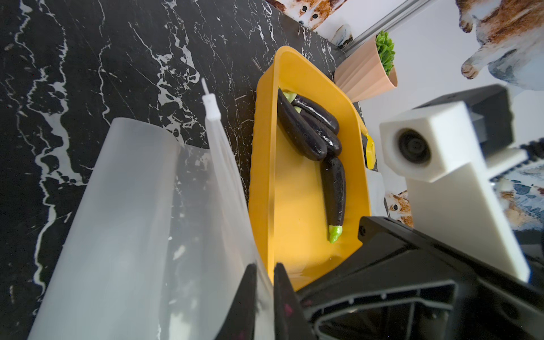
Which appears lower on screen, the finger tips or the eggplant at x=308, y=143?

The finger tips

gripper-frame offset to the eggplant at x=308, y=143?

Right by 3.0 inches / down by 1.2 inches / forward by 10.0 inches

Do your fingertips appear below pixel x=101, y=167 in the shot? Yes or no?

Yes

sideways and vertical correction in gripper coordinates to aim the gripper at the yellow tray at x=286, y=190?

Right by 1.3 inches / down by 3.6 inches

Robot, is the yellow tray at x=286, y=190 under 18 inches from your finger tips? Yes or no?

Yes

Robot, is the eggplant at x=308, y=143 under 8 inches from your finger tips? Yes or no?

No

